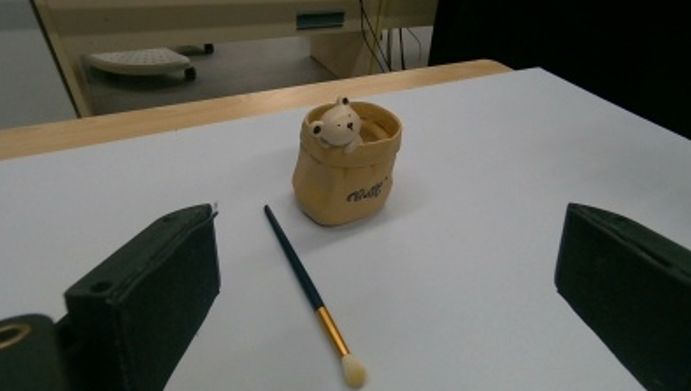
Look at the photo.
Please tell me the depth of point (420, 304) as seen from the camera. About 0.262 m.
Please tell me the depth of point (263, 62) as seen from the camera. About 2.094 m.
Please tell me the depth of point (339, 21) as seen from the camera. About 1.590 m.
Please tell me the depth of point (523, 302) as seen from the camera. About 0.272 m.
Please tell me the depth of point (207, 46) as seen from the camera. About 2.106 m.
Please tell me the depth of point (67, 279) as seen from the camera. About 0.251 m.
